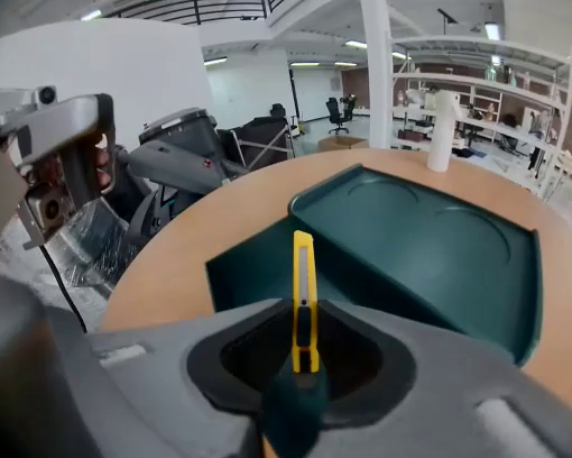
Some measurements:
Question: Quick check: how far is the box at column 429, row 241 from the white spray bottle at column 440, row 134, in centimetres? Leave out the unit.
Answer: 35.1

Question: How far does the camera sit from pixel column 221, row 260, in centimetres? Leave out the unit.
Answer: 18.2

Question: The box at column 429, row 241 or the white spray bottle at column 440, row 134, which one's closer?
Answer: box

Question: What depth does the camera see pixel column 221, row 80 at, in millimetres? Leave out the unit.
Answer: 3084

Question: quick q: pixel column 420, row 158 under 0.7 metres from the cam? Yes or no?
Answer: Yes

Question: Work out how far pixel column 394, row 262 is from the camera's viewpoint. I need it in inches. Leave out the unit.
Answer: 4.6

